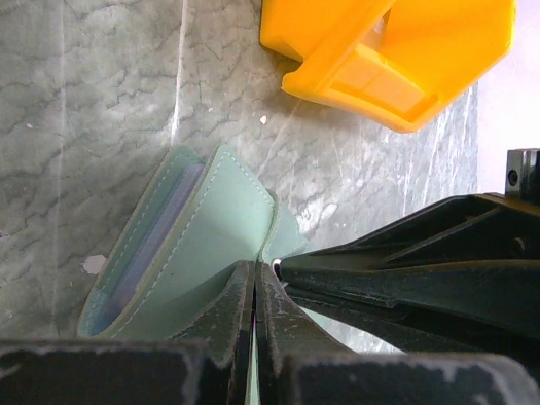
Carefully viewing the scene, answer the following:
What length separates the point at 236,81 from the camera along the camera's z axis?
17.0cm

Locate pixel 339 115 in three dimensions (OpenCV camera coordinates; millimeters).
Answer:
(40, -50, 237)

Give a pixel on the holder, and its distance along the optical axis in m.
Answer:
[209, 241], 0.133 m

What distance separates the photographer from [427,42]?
230mm

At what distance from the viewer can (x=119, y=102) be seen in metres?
0.130

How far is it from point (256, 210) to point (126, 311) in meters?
0.061

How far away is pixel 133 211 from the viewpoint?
0.136 meters

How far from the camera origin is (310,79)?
153 millimetres

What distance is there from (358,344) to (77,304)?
0.686 ft

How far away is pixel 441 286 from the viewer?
0.111 m

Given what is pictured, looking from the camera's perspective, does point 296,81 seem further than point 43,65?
Yes

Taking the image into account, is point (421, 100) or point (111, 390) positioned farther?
point (421, 100)

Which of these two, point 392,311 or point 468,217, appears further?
point 468,217

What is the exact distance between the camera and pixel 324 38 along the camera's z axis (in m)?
0.148

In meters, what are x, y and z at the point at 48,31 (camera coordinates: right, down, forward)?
(-0.062, -0.048, 0.112)

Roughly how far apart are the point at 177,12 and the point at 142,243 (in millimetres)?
83

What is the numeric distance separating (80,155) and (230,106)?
0.068 metres

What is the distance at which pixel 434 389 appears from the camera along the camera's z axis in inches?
1.24
